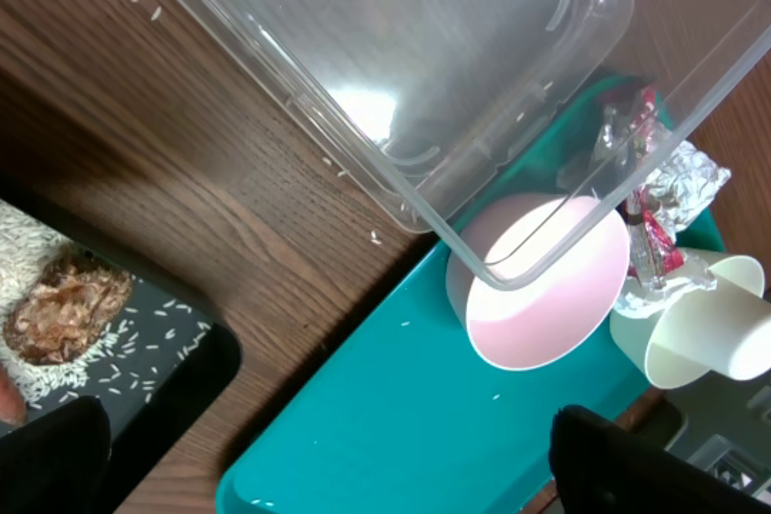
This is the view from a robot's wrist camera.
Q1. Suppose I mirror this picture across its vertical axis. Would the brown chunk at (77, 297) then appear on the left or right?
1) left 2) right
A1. 2

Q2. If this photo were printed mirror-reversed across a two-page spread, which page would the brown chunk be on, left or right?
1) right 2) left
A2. 1

